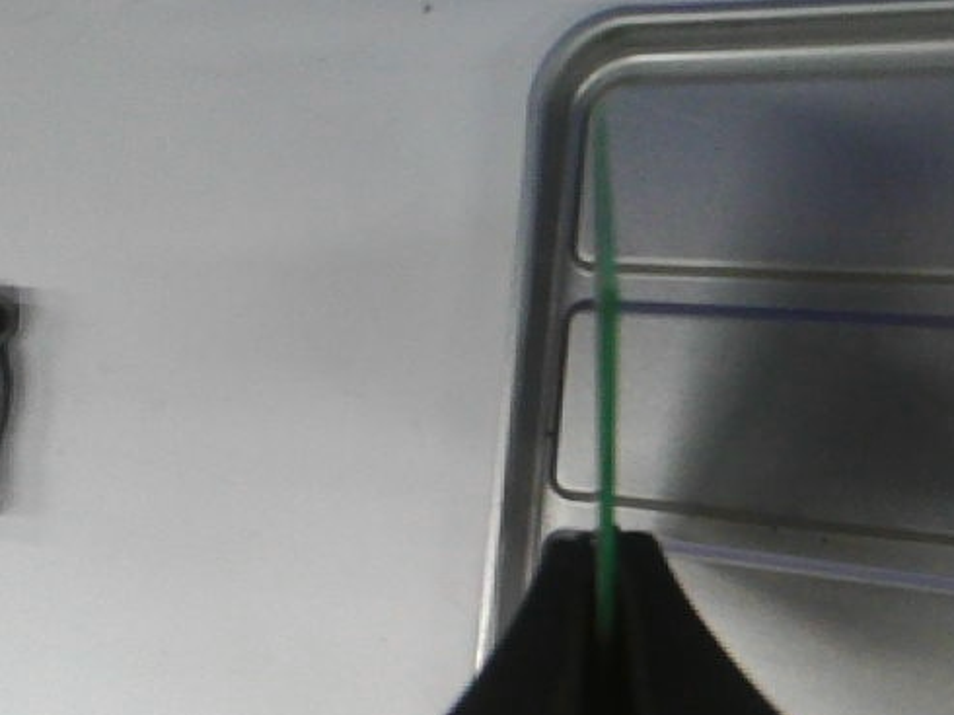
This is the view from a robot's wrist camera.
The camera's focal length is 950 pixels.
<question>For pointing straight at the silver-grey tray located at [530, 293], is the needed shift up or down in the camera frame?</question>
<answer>up</answer>
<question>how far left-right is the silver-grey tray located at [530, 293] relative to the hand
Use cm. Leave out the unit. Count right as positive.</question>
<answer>-1.3</answer>
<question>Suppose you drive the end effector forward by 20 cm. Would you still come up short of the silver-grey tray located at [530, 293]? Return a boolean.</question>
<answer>false</answer>
